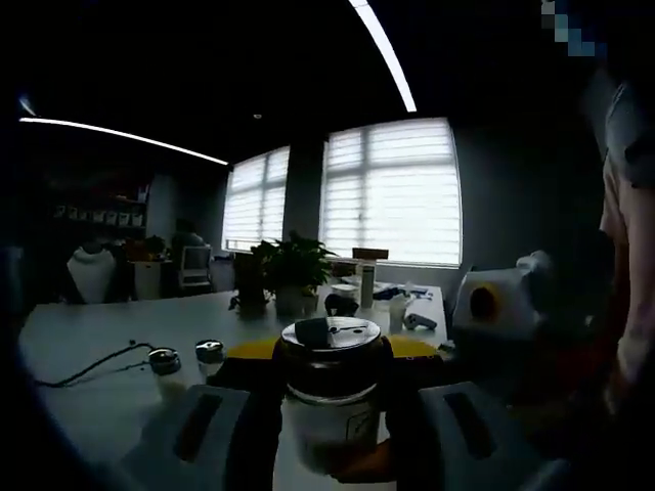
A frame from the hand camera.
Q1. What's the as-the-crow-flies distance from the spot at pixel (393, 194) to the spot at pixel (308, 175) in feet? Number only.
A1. 4.0

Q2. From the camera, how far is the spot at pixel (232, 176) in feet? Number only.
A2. 12.8

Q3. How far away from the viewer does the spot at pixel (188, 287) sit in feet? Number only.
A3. 7.0

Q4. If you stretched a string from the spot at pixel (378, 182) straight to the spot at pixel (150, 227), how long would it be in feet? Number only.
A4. 14.7

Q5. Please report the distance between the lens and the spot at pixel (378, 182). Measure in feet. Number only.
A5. 8.1

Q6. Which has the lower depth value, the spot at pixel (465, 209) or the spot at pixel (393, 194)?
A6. spot at pixel (465, 209)

